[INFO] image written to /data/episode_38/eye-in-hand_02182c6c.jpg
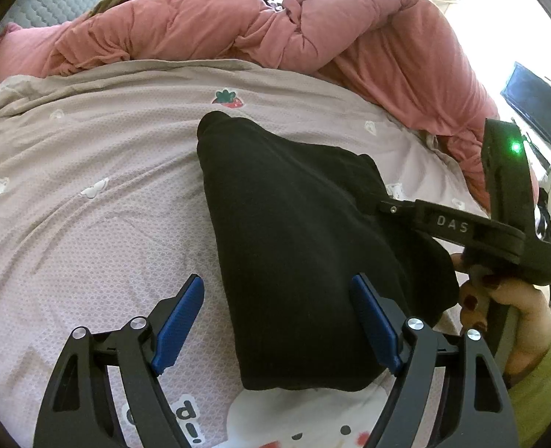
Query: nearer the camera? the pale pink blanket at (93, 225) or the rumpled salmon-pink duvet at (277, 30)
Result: the pale pink blanket
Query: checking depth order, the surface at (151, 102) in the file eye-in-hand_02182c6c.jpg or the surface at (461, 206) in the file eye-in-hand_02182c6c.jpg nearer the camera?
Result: the surface at (151, 102) in the file eye-in-hand_02182c6c.jpg
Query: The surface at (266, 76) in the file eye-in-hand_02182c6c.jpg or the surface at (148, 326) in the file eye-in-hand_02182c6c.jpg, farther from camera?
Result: the surface at (266, 76) in the file eye-in-hand_02182c6c.jpg
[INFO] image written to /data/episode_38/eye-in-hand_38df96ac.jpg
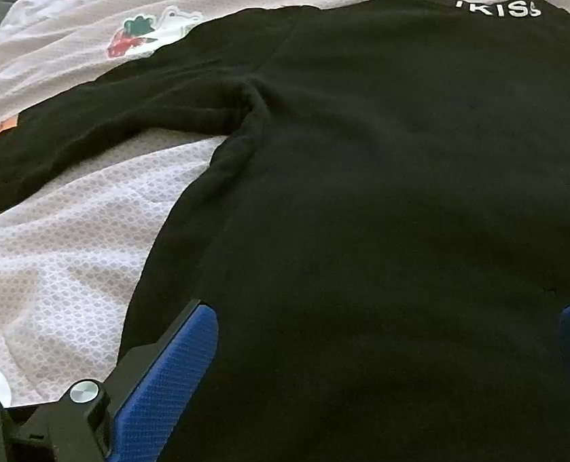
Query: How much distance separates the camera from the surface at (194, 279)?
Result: 173 mm
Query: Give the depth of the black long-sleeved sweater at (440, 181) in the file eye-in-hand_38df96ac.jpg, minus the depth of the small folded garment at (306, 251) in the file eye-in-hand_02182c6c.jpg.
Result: 85 mm
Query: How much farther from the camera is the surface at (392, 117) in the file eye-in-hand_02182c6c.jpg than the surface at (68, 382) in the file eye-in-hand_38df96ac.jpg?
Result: 305 mm
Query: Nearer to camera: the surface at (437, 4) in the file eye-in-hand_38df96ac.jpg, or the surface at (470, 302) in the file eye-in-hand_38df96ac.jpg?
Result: the surface at (470, 302) in the file eye-in-hand_38df96ac.jpg
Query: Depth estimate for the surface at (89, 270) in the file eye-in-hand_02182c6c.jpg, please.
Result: 127 mm
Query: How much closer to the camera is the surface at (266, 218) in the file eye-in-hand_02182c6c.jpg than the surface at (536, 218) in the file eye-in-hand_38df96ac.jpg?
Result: 51 mm
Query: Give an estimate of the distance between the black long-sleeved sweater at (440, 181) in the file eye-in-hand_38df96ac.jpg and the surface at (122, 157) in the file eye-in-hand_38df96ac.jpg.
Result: 191 mm
